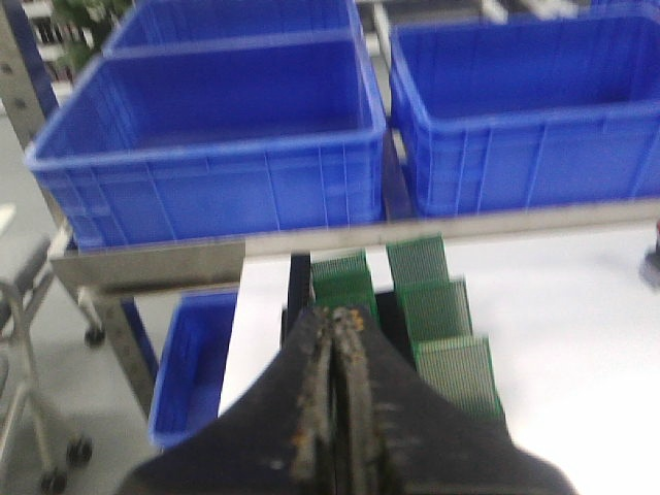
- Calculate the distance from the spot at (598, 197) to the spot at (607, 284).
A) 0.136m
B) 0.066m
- A)
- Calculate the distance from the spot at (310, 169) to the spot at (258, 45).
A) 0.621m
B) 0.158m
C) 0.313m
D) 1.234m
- C)
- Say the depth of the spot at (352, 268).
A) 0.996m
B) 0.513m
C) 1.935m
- B)
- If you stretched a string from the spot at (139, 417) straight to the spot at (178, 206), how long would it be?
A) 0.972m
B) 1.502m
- A)
